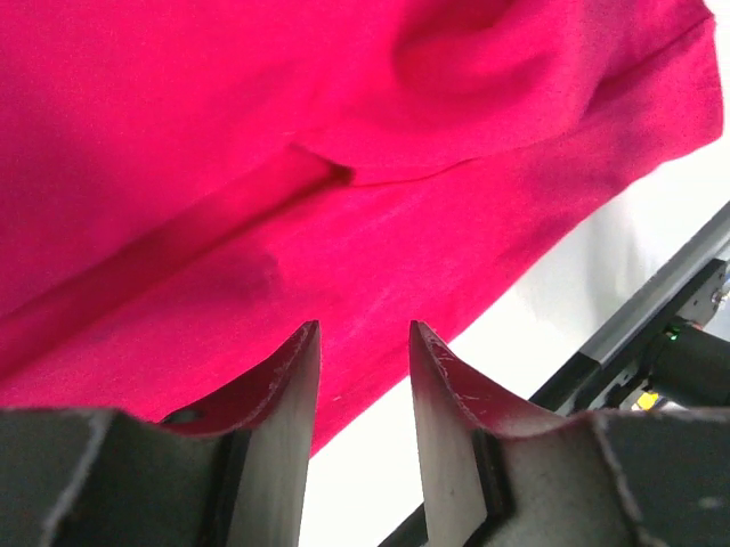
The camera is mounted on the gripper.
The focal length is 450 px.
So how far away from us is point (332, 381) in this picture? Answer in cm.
About 18.5 cm from the camera.
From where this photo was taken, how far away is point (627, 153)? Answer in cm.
Roughly 24.6 cm from the viewpoint.
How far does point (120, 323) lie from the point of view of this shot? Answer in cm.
Maybe 12.7 cm.
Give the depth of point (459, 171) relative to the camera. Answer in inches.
Point (459, 171) sits about 7.3 in away.
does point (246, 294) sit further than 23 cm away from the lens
No.
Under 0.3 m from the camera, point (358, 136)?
Yes.
